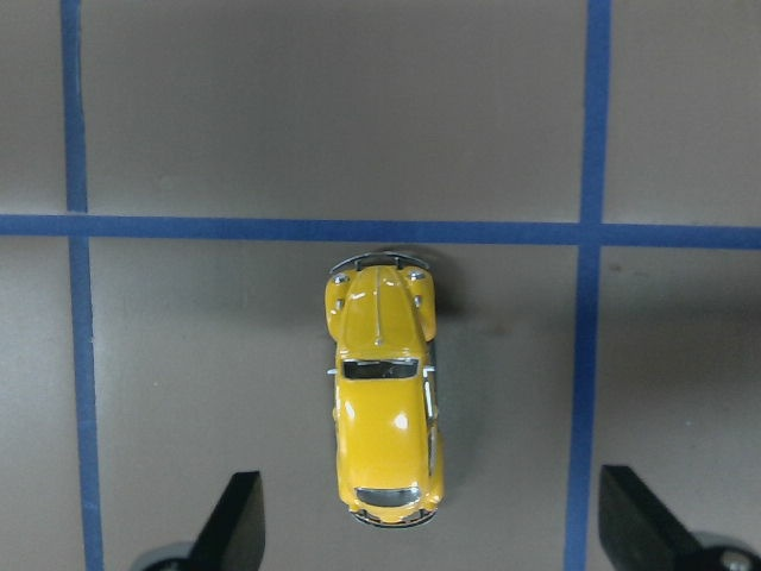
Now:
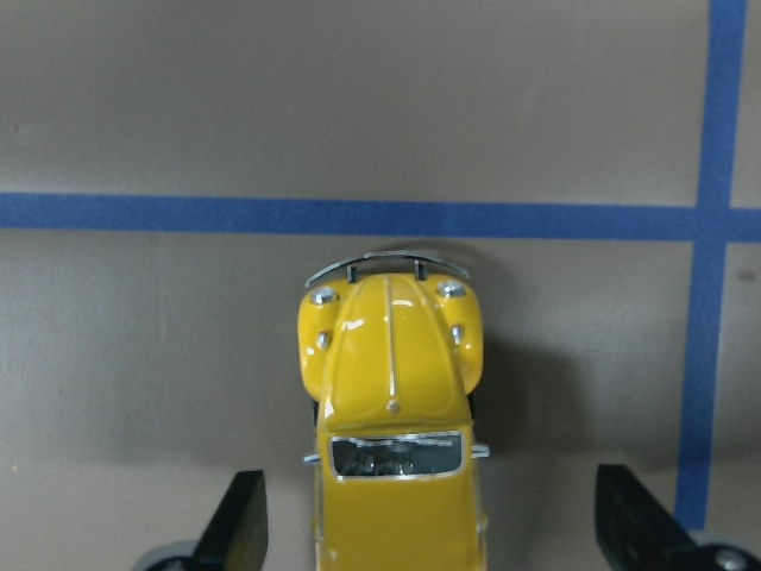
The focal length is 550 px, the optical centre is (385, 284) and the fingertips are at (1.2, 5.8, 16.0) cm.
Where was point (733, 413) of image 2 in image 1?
[609, 355]
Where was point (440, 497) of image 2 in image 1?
[403, 391]
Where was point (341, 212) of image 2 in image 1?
[353, 228]
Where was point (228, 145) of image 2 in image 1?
[284, 188]
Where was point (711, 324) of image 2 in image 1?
[592, 297]
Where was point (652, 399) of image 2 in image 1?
[554, 345]
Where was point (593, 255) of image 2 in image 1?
[513, 253]
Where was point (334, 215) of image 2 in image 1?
[349, 230]
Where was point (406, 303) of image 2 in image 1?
[388, 283]
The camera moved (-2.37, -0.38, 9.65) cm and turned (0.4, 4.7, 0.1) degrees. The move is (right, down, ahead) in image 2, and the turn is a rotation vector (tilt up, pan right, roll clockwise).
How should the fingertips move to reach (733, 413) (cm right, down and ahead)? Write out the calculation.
Match in image 1: (609, 355)
Lens distortion: small
With the camera's turn undone = (609, 355) rotated by (-0.4, -4.7, -0.1) degrees = (558, 356)
Parallax in x = 558 − 733 = -175 px
Pixels from centre = 558 − 385 = 173 px
Depth = (focal length × move right − pixels from centre × move ahead) / parallax = (550 × (-2.37) − 173 × 9.65) / (-175) = (-1303.5 − 1669.45) / (-175) = -2972.95 / (-175) = 17.0 cm
Right of the camera = (x − centre x) × depth / focal length = (733 − 385) × 17.0 / 550 = 10.8 cm
Down from the camera = (y − centre y) × depth / focal length = (413 − 284) × 17.0 / 550 = 4.0 cm
From the fingertips = (right, down, depth) − fingertips = (10.8, 4.0, 17.0) − (1.2, 5.8, 16.0) = (9.6, -1.8, 1.0) cm
Between the fingers? no
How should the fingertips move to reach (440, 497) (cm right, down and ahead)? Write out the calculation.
Match in image 1: (403, 391)
Lens distortion: small
With the camera's turn undone = (403, 391) rotated by (-0.4, -4.7, -0.1) degrees = (358, 395)
Parallax in y = 395 − 497 = -102 px
Pixels from centre = 395 − 284 = 111 px
Depth = (focal length × move down − pixels from centre × move ahead) / parallax = (550 × (-0.38) − 111 × 9.65) / (-102) = (-209 − 1071.15) / (-102) = -1280.15 / (-102) = 12.6 cm
Right of the camera = (x − centre x) × depth / focal length = (440 − 385) × 12.6 / 550 = 1.3 cm
Down from the camera = (y − centre y) × depth / focal length = (497 − 284) × 12.6 / 550 = 4.9 cm
From the fingertips = (right, down, depth) − fingertips = (1.3, 4.9, 12.6) − (1.2, 5.8, 16.0) = (0.1, -0.9, -3.4) cm
Between the fingers? maybe
